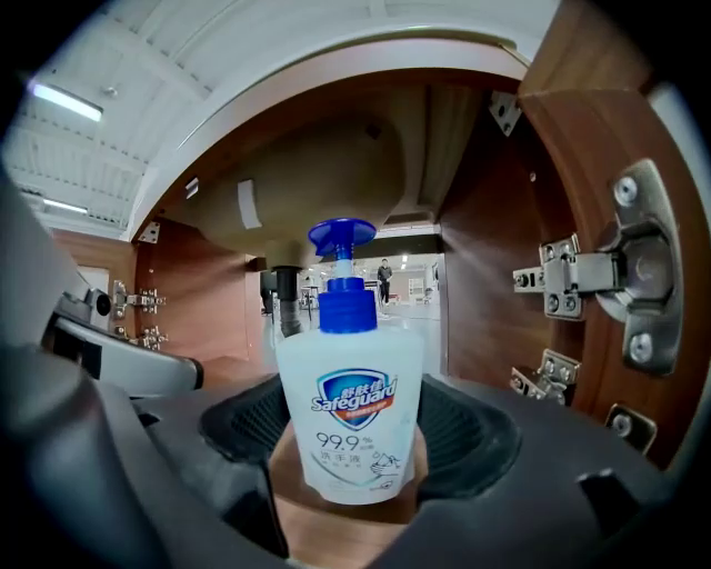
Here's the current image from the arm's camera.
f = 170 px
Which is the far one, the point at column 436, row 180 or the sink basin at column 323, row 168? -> The point at column 436, row 180
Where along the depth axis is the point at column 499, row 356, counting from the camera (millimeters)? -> 132mm
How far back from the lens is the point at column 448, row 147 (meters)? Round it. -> 0.15m
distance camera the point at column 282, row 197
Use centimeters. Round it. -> 16cm
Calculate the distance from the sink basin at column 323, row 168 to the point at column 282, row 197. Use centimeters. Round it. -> 6cm
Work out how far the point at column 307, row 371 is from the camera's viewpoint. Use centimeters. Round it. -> 6cm
